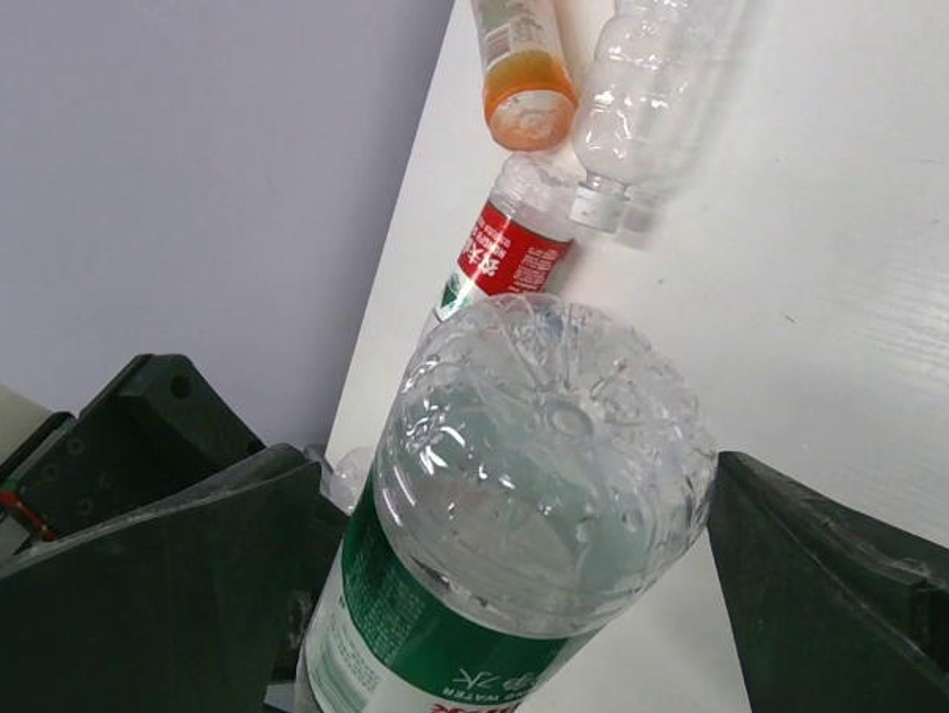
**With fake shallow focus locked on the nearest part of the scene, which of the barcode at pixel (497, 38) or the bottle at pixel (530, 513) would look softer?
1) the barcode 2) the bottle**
1) the barcode

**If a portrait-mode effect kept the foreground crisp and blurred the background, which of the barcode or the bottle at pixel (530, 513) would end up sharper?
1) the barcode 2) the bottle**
2) the bottle

